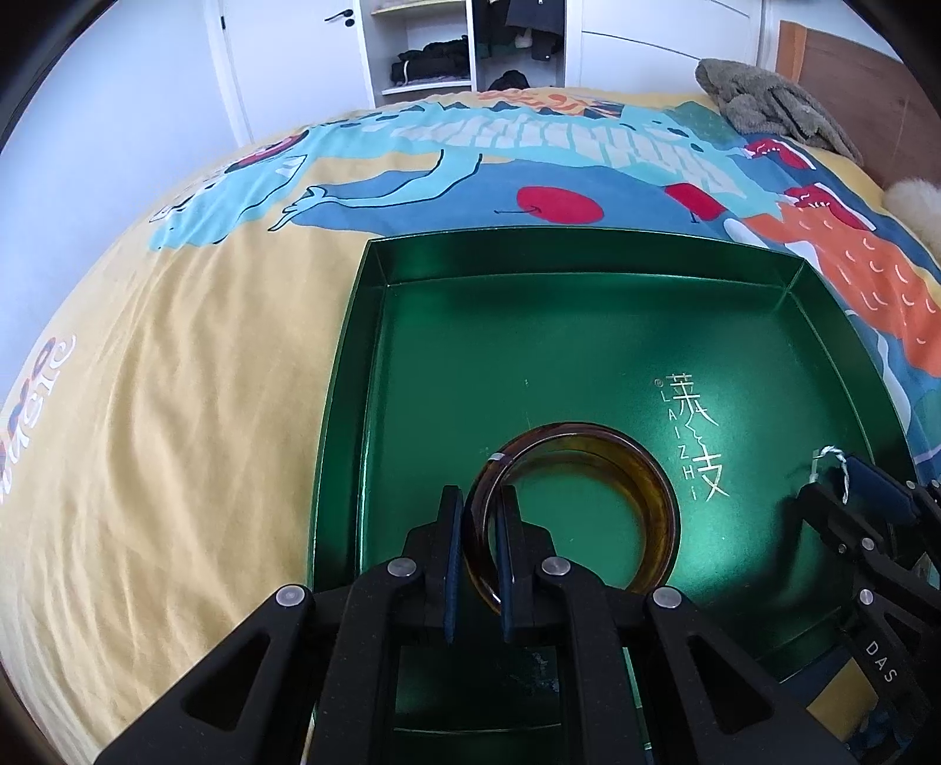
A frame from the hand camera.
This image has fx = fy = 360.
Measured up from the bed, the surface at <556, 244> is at 19 mm.
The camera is 127 mm above the bed.
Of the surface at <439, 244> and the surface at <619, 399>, the surface at <619, 399> is lower.
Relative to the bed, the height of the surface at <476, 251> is 17 mm.
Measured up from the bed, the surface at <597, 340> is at 0 mm.
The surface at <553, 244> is 19 mm above the bed.
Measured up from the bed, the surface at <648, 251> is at 16 mm.
